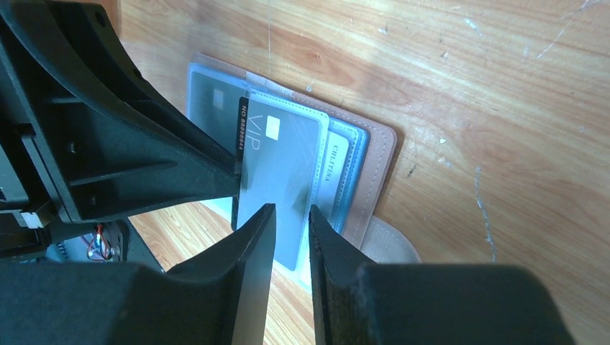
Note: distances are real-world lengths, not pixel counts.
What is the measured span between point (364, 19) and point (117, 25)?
0.899 feet

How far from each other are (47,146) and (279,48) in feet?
0.386

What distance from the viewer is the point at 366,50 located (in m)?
0.130

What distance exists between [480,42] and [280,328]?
19.8 cm

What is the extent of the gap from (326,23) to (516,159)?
9.6cm

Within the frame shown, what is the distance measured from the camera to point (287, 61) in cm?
16.1

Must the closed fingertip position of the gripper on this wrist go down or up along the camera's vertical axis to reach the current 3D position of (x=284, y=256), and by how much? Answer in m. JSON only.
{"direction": "down", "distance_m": 0.029}

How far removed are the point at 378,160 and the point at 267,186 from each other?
66 millimetres

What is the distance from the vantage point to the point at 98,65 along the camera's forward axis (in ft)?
0.520

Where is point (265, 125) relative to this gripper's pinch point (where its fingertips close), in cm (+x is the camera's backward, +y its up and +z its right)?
(-1.3, 4.3, -1.3)

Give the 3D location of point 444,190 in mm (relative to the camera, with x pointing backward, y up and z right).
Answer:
(-119, -7, 55)

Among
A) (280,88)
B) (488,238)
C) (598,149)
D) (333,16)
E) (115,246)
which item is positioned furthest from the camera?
(115,246)

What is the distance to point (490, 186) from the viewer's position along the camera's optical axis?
10.8 cm

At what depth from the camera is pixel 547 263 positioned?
0.101 meters

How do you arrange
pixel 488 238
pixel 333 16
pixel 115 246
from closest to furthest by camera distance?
pixel 488 238, pixel 333 16, pixel 115 246

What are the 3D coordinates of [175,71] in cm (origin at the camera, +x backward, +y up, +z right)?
(-23.9, 7.7, -9.8)

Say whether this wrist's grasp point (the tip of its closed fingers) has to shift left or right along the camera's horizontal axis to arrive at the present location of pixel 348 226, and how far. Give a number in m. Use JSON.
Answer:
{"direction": "right", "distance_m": 0.028}

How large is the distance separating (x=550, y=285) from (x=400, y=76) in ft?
0.295

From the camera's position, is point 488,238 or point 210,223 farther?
point 210,223

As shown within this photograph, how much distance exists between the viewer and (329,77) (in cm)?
14.5

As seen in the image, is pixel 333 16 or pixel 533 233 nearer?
pixel 533 233

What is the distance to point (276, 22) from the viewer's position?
16.1cm

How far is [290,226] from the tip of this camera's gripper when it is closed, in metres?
0.021

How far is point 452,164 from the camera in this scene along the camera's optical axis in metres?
0.116

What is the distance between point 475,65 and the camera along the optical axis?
0.105 meters

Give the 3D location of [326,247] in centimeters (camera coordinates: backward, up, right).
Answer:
(-9.0, -2.2, 0.7)

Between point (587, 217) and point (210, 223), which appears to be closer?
point (587, 217)
